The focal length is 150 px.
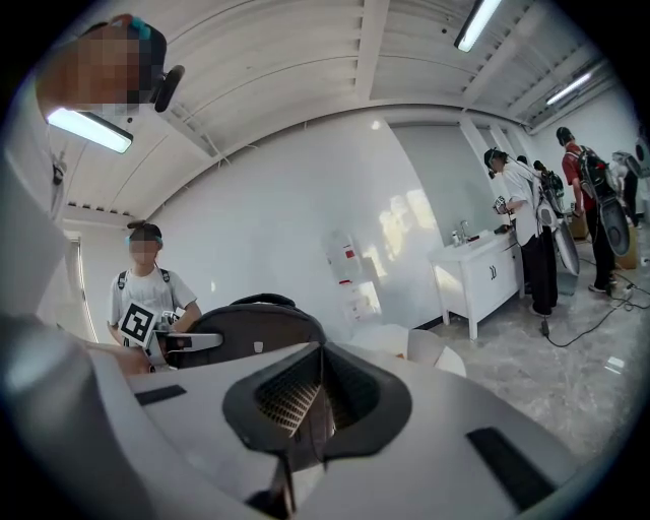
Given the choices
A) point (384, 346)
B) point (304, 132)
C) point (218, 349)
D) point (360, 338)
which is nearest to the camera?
point (218, 349)

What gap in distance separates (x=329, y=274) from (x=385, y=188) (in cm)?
106.8

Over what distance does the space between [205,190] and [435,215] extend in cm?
283.7

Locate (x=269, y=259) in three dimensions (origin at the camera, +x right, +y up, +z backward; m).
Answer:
(-0.566, 0.047, -1.518)

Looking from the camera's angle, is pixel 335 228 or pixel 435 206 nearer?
pixel 335 228

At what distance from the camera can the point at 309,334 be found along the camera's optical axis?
1.079 feet

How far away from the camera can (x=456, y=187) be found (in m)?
1.53

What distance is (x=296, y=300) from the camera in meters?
1.52

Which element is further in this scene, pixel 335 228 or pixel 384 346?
pixel 335 228

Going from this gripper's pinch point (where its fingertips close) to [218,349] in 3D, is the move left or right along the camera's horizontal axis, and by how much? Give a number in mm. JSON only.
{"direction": "left", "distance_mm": 196}

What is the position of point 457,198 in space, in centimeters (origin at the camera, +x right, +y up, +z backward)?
(171.7, 85.1, -153.5)

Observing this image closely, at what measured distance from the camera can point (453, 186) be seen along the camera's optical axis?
5.043 feet

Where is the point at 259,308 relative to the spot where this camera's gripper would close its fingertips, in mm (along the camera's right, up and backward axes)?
(-124, -35, -180)

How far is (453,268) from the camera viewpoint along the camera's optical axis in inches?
44.25

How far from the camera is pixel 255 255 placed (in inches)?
60.06

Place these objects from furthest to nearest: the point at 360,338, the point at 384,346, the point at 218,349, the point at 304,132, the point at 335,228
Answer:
the point at 304,132 > the point at 335,228 > the point at 360,338 > the point at 384,346 > the point at 218,349

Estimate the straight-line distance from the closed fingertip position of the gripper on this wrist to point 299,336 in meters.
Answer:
0.24

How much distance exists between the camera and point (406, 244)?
144.7 cm

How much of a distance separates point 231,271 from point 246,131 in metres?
1.64

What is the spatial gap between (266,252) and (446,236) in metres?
2.04

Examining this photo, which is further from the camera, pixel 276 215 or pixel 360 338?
pixel 276 215

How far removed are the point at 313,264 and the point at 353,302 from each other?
1.817 ft

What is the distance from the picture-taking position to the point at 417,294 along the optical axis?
4.753ft

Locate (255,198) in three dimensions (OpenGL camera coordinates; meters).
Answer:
(-0.756, 0.713, -1.512)

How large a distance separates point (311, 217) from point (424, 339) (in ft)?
4.57

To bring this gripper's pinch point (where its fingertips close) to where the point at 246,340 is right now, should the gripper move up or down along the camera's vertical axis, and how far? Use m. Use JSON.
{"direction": "down", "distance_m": 0.098}

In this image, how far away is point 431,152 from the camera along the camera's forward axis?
155.0 centimetres
